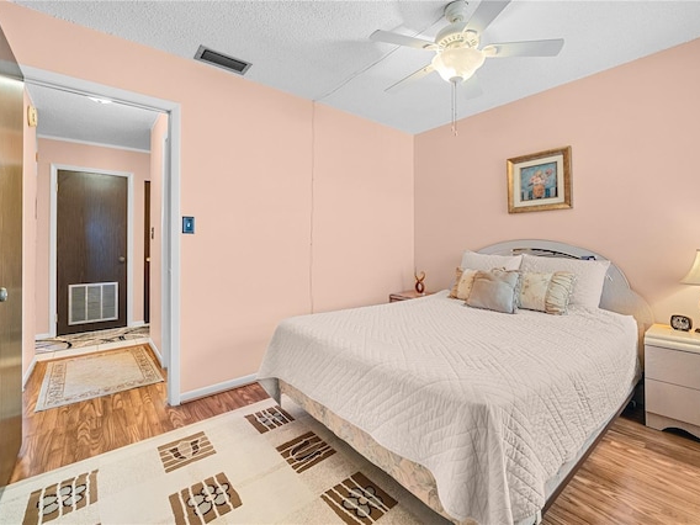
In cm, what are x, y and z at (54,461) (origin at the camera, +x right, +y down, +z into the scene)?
(-159, 107, 187)

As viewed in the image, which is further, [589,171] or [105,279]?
[105,279]

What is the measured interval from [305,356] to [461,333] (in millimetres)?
903

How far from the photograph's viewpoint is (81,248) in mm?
4589

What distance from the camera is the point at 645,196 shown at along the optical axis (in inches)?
96.2

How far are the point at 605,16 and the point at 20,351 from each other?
3.95 meters

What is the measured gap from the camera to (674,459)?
181 cm

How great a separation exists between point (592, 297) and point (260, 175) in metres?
2.80

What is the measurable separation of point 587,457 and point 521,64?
105 inches

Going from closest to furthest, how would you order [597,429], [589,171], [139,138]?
[597,429] → [589,171] → [139,138]

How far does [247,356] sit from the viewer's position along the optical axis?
2.89 meters

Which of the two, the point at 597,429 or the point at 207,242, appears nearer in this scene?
the point at 597,429

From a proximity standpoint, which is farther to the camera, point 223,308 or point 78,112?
point 78,112

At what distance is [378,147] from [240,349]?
8.62ft

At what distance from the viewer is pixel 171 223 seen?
252 cm

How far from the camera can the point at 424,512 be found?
146 centimetres

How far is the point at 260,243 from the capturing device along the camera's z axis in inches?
116

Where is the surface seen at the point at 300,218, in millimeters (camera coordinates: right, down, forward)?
(-467, -414, 3203)

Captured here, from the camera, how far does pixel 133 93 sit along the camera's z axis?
2359 mm

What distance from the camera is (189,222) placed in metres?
2.58

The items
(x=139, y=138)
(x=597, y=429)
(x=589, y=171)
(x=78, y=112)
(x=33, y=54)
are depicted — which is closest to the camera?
(x=597, y=429)

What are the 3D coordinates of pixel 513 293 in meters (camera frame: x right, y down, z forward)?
(1.22, 0.24, 2.48)

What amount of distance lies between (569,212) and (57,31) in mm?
3874
